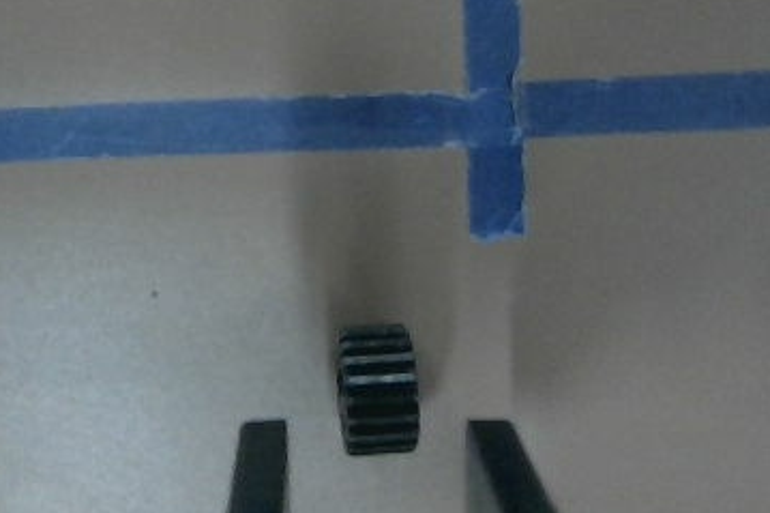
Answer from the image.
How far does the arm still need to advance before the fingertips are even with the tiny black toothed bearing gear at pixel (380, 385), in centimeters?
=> 1.0 centimeters ahead.
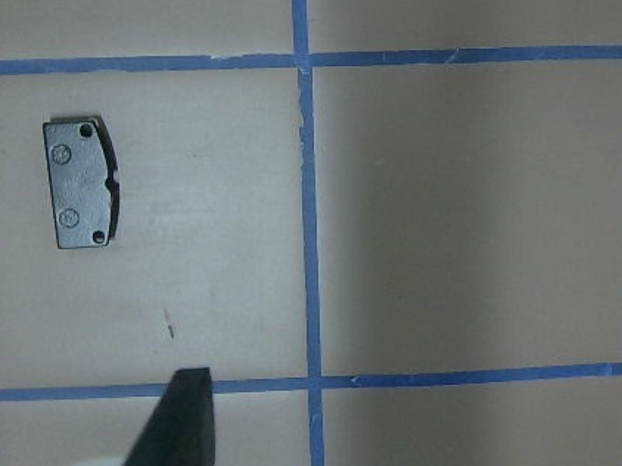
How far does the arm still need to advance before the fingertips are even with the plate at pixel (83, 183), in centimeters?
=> 30.7 centimeters ahead.
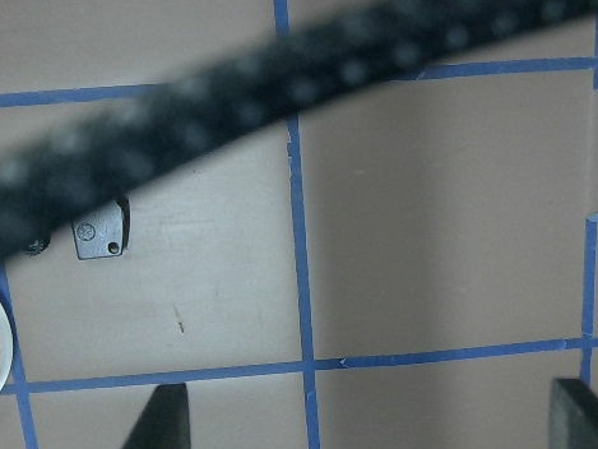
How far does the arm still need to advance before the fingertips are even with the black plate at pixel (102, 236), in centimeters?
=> 29.9 centimeters ahead.
